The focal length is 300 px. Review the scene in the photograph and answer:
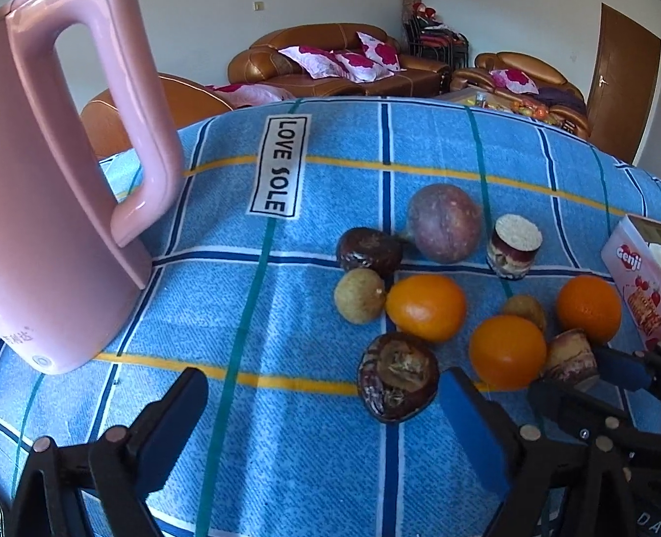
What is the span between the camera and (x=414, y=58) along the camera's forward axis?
2592 mm

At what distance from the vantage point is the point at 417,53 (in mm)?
2885

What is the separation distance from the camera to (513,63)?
2364 mm

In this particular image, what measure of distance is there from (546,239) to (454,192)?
0.107 m

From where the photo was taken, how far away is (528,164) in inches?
8.31

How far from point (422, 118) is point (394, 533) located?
0.913 ft

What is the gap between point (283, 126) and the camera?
22.2 centimetres

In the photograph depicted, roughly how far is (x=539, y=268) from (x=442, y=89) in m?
3.232

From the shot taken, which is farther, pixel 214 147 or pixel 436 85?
pixel 436 85

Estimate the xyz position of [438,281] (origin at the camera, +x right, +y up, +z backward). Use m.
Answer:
(0.052, -0.006, -0.139)

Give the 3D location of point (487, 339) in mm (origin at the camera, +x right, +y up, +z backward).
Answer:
(74, -32, -125)

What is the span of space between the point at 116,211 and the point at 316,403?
6.09 inches

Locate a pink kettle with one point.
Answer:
(32, 188)

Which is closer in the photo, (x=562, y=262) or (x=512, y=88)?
(x=562, y=262)

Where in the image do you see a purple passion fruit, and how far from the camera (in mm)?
(444, 223), 155 mm

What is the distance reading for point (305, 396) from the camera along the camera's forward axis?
0.127 meters

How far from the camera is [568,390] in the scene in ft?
0.299

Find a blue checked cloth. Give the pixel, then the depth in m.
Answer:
(282, 443), 0.112 m

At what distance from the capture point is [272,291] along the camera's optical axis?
6.68 inches

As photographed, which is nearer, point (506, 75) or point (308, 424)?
point (308, 424)
